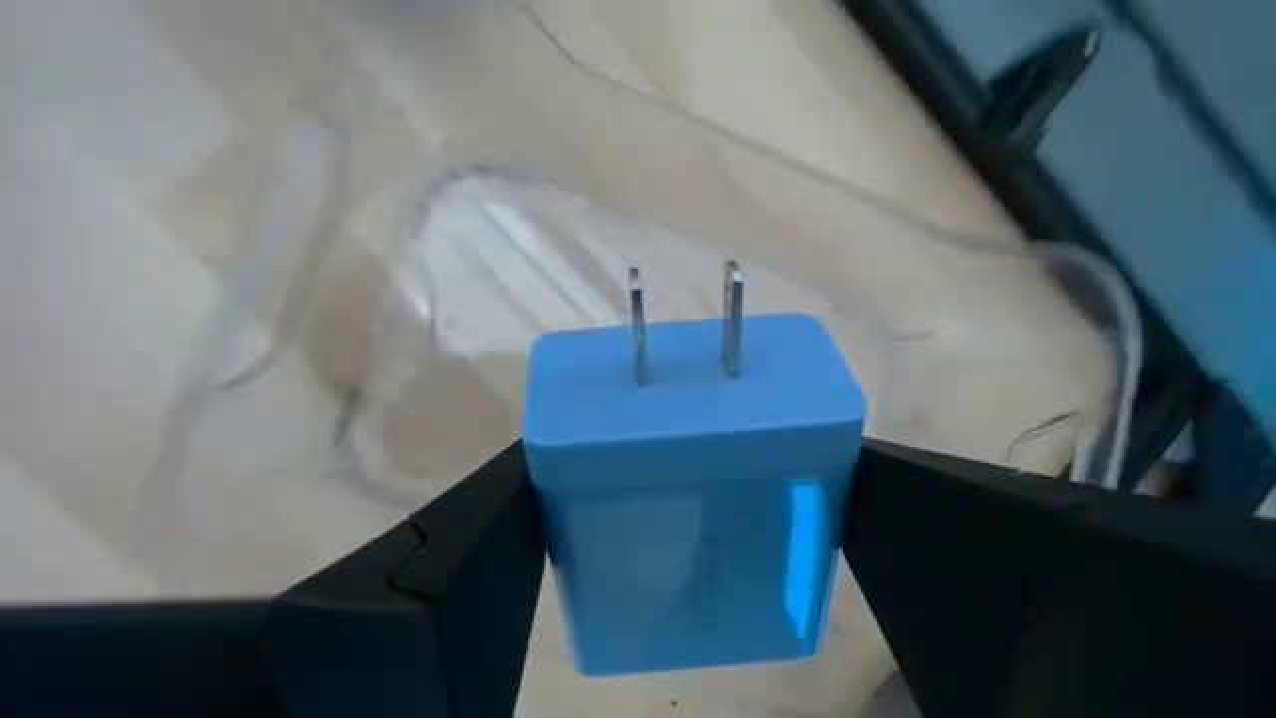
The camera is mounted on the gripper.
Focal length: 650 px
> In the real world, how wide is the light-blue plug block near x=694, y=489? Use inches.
1.7 in
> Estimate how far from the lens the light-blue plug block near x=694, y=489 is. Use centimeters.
Maybe 8.6 cm.
